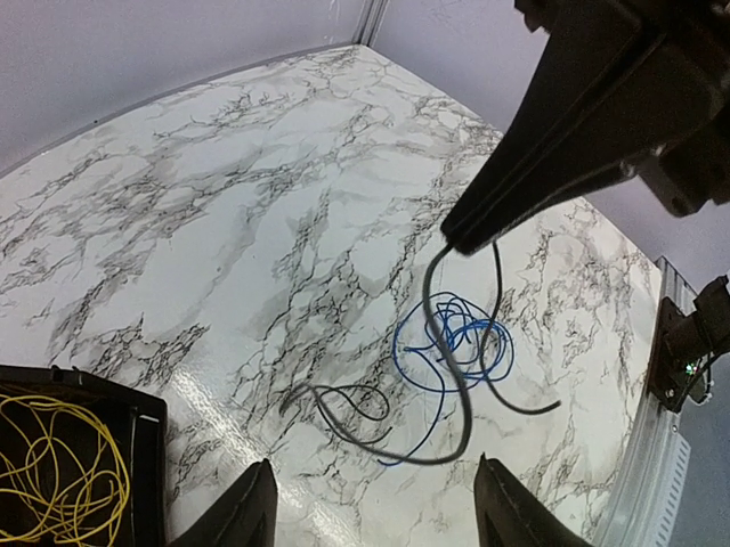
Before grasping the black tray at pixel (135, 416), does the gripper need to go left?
Yes
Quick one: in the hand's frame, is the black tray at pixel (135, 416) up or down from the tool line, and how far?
68 millimetres down
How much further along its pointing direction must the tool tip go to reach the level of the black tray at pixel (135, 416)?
79 millimetres
